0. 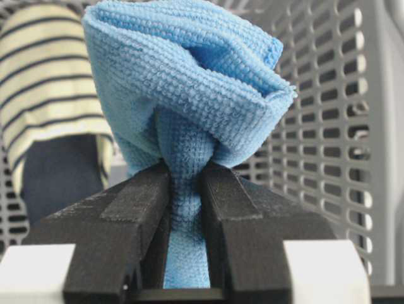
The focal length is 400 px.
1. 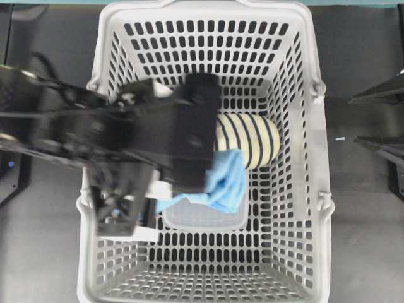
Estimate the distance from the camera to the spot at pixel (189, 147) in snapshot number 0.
13.0 cm
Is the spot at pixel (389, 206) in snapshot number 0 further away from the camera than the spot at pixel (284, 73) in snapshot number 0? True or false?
false
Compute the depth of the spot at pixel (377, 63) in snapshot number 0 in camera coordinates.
28.9 cm
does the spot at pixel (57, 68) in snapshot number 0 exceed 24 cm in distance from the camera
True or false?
true
